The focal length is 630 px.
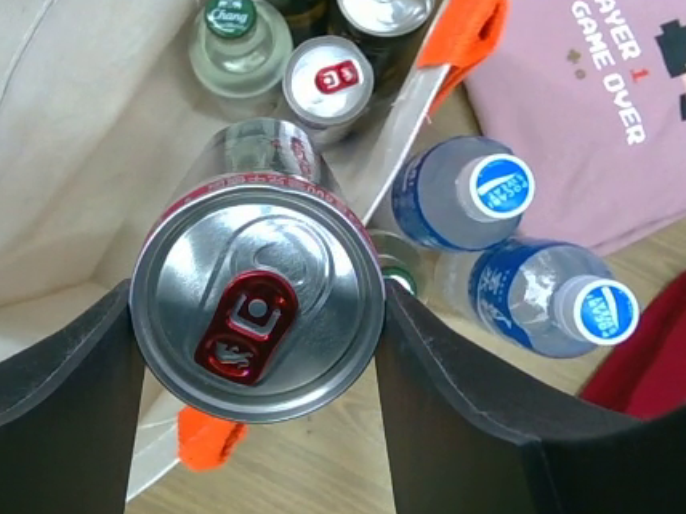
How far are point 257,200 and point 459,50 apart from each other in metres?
0.143

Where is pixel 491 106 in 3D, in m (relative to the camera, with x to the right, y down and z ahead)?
(0.111, -0.113, 0.476)

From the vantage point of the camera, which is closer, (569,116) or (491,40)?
(491,40)

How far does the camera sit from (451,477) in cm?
8.3

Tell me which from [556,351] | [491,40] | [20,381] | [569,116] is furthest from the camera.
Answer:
[569,116]

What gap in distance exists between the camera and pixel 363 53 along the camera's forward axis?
1.200 feet

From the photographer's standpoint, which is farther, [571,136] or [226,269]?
[571,136]

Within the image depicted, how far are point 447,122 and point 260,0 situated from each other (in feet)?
0.629

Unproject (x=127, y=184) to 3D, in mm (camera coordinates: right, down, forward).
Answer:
(-156, -52, 441)

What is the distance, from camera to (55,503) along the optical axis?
3.34 inches

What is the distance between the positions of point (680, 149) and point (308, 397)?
0.454 metres

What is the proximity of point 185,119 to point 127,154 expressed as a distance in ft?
0.230

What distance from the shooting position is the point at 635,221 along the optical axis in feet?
1.610

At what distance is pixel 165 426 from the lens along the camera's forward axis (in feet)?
0.878

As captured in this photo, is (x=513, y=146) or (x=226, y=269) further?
(x=513, y=146)

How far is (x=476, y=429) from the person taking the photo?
0.070 m

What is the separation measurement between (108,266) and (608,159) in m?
0.387

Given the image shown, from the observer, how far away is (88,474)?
0.099 meters

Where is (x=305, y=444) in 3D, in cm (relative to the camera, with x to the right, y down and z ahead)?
(-3.0, 14.5, 49.9)

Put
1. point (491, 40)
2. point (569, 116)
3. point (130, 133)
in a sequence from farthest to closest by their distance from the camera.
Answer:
point (569, 116) → point (130, 133) → point (491, 40)

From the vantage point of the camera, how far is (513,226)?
335 mm

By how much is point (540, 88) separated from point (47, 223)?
0.360 m

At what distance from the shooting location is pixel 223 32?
316mm
